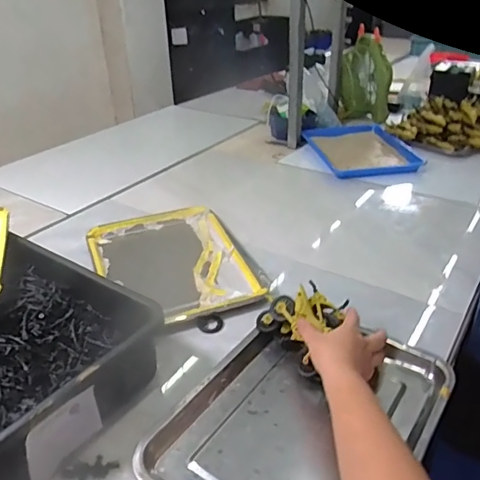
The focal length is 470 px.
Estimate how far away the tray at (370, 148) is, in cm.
136.4
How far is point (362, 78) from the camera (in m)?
1.505
